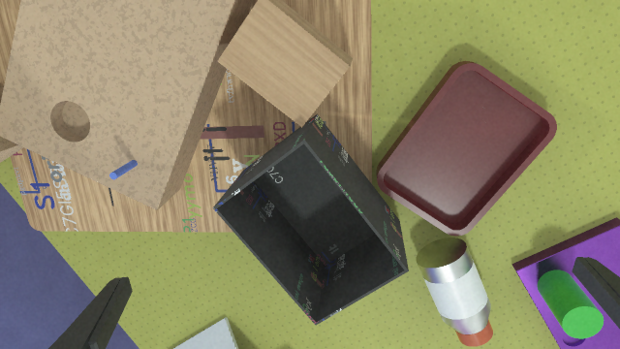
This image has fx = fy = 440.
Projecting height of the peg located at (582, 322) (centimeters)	5.0 centimeters
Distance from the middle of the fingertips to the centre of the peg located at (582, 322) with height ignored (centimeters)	22.9 centimeters
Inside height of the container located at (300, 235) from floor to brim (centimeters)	8.1 centimeters
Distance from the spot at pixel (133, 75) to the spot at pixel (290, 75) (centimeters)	11.8 centimeters
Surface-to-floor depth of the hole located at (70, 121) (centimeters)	1.4 centimeters
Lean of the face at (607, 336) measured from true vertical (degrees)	90 degrees
